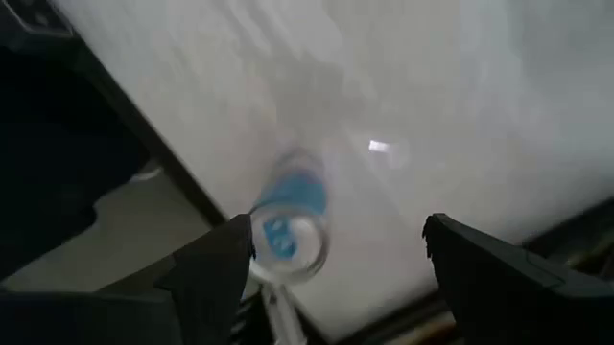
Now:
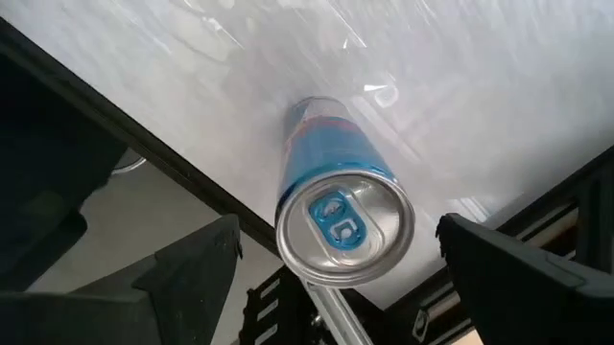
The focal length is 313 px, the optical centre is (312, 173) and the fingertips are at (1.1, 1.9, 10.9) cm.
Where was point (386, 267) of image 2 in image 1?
[306, 278]
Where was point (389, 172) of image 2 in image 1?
[325, 217]
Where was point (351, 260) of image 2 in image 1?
[285, 266]
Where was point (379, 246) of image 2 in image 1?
[304, 263]
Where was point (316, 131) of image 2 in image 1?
[290, 176]
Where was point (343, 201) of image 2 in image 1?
[286, 225]
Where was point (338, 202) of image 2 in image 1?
[282, 224]
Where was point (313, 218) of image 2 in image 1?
[265, 231]
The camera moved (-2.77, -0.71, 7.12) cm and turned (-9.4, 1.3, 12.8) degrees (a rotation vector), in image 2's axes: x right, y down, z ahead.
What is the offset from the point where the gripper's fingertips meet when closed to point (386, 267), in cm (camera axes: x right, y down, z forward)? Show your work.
In image 1: (306, 278)
Lens distortion: small
Without the rotation = (306, 278) rotated by (9.4, -1.3, -12.8) degrees = (316, 223)
Disparity in x = 316 − 386 = -70 px
Pixels from centre = 316 − 312 = 4 px
Depth = (focal length × move right − pixels from centre × move ahead) ÷ disparity = (313 × (-2.77) − 4 × 7.12) ÷ (-70) = (-867.01 − 28.48) ÷ (-70) = -895.49 ÷ (-70) = 12.8 cm
Right of the camera = (x − centre x) × depth ÷ focal length = (386 − 312) × 12.8 ÷ 313 = 3.0 cm
Down from the camera = (y − centre y) × depth ÷ focal length = (267 − 173) × 12.8 ÷ 313 = 3.8 cm
From the fingertips = (right, down, depth) − fingertips = (3.0, 3.8, 12.8) − (1.1, 1.9, 10.9) = (1.9, 1.9, 1.9) cm
Between the fingers? no
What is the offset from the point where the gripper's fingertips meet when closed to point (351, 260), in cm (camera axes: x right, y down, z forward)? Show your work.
In image 1: (285, 266)
Lens distortion: small
Without the rotation = (285, 266) rotated by (9.4, -1.3, -12.8) degrees = (294, 217)
Disparity in x = 294 − 351 = -57 px
Pixels from centre = 294 − 312 = -18 px
Depth = (focal length × move right − pixels from centre × move ahead) ÷ disparity = (313 × (-2.77) − (-18) × 7.12) ÷ (-57) = (-867.01 − (-128.16)) ÷ (-57) = -738.85 ÷ (-57) = 13.0 cm
Right of the camera = (x − centre x) × depth ÷ focal length = (351 − 312) × 13.0 ÷ 313 = 1.6 cm
Down from the camera = (y − centre y) × depth ÷ focal length = (260 − 173) × 13.0 ÷ 313 = 3.6 cm
From the fingertips = (right, down, depth) − fingertips = (1.6, 3.6, 13.0) − (1.1, 1.9, 10.9) = (0.5, 1.7, 2.1) cm
Between the fingers? no
